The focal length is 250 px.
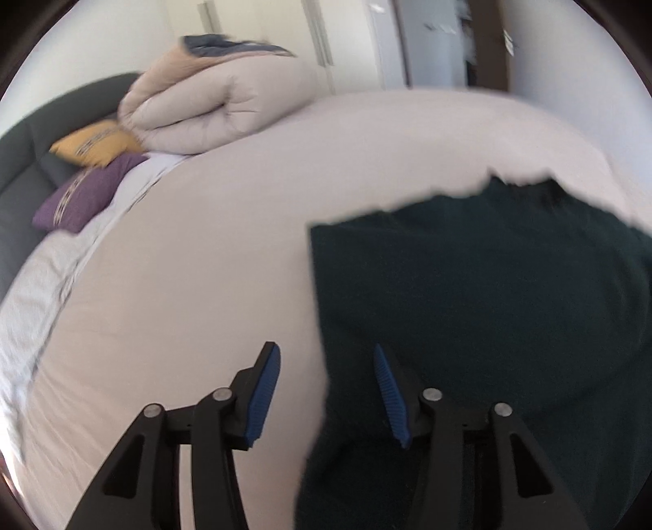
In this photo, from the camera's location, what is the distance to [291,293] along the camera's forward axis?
17.6cm

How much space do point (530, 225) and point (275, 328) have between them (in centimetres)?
21.3

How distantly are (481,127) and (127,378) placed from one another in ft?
2.058

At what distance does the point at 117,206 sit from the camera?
52.5 centimetres

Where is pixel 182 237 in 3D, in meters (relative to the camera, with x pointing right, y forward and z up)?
(-0.186, 0.286, 0.058)

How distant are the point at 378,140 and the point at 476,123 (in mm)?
239

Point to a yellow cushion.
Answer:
(94, 142)

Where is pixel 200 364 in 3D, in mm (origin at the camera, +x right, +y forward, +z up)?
(-85, 150, -57)

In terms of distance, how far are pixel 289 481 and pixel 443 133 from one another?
0.473m

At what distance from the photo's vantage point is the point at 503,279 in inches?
4.99

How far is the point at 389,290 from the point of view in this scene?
5.44 inches

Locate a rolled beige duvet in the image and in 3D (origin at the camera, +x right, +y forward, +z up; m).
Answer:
[215, 109], at (-0.357, 0.621, 0.560)

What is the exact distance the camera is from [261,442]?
0.110m

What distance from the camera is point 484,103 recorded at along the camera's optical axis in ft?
1.701

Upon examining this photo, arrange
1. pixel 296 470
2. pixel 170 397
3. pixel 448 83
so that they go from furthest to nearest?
pixel 448 83 > pixel 170 397 > pixel 296 470

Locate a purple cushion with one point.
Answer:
(85, 195)

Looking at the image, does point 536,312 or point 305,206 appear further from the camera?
point 305,206

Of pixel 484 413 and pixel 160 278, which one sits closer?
pixel 484 413

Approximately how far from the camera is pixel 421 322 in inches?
4.82

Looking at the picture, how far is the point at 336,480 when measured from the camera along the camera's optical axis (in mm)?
86
